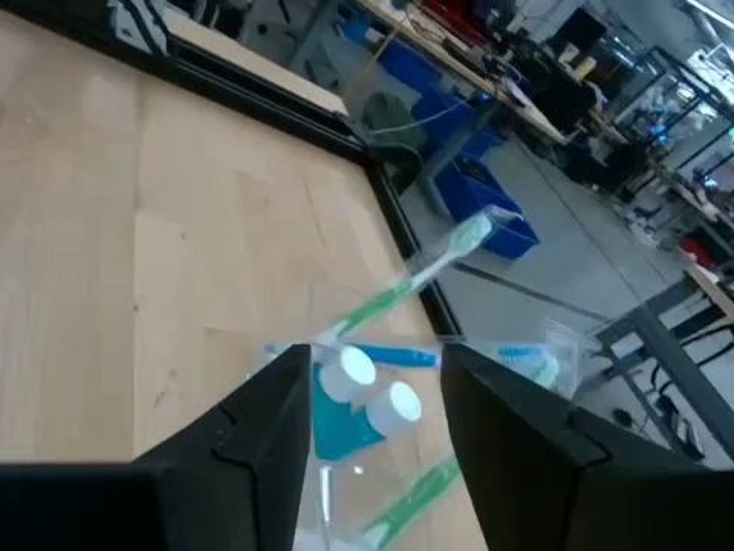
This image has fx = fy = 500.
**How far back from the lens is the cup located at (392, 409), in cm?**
around 25.0 centimeters

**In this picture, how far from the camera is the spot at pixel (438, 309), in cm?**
around 51.5 centimeters

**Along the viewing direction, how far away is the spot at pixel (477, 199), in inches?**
around 120.2 inches

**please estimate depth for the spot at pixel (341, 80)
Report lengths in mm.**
around 3250 millimeters

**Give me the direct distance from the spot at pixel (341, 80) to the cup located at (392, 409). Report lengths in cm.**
around 329.5 centimeters

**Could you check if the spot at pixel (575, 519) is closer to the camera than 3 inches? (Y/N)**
Y

